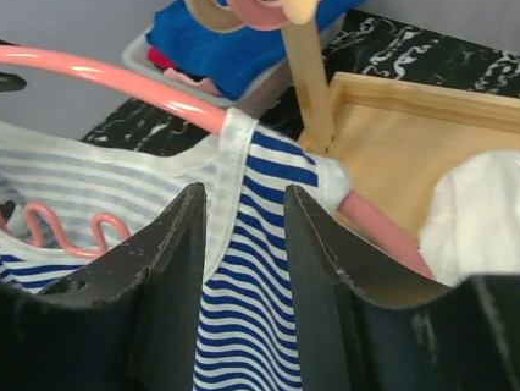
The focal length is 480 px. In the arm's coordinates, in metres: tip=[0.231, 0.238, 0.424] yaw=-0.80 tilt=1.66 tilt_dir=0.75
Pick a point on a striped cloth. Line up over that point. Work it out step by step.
Striped cloth: pixel (245, 378)
Spot straight below the gripper: (279, 281)
Offset right in the picture ≈ -0.036 m
Offset up in the picture ≈ -0.007 m
Picture right, in the arm's axes = (cos(yaw), sin(yaw)) = (cos(-0.80), sin(-0.80)) = (0.697, -0.717)
Picture up, in the arm's axes = (-sin(yaw), cos(yaw)) = (0.717, 0.697)
Move = offset right × picture right + offset up × picture up = -0.036 × (0.697, -0.717) + (-0.007) × (0.717, 0.697) = (-0.030, 0.021) m
Goal = tip + move = (0.231, 0.238) + (-0.030, 0.021) = (0.201, 0.259) m
Length of the move = √((-0.030)² + 0.021²) = 0.037 m
Lined up already (within 0.02 m)? 0.037 ≥ 0.02, so no
